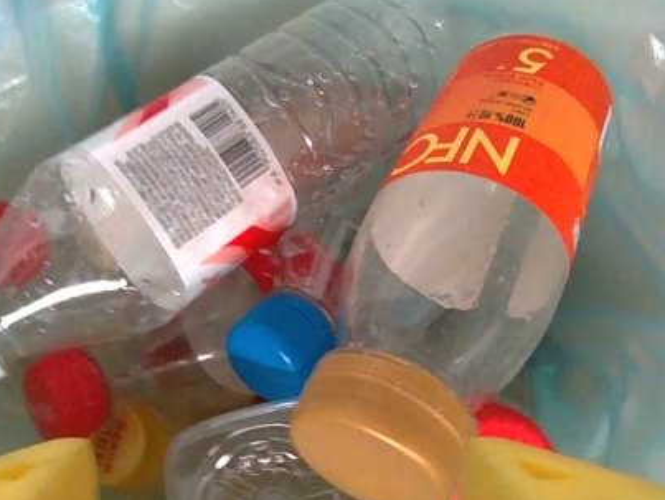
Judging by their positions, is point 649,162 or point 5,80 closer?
point 649,162

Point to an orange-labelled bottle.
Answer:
(487, 202)

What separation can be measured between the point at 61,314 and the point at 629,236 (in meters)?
0.171

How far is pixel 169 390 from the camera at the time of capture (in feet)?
0.781

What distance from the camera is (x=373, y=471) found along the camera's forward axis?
0.489 feet

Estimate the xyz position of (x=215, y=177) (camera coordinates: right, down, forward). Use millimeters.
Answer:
(-35, -22, 190)

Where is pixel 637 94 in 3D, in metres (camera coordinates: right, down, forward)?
(0.092, -0.047, 0.202)

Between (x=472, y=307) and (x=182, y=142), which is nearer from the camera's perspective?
(x=472, y=307)

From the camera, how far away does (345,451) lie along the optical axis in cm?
14.9

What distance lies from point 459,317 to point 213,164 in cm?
8.4

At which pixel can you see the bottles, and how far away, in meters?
(159, 202), 0.182 meters

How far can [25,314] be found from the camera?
17.8 cm

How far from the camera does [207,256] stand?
0.189 metres

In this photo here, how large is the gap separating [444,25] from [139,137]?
133 millimetres

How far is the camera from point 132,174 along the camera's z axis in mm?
181

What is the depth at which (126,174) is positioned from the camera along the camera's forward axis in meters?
0.180

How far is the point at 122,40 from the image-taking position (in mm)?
271

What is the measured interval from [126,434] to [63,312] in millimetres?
63

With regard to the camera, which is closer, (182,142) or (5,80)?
(182,142)
